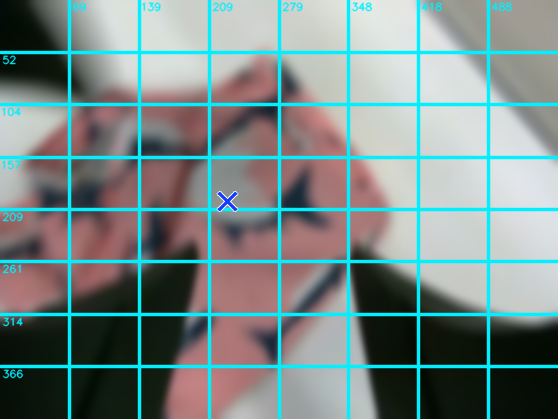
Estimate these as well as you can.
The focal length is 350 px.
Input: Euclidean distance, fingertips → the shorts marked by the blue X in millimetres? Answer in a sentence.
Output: It's 131 mm.
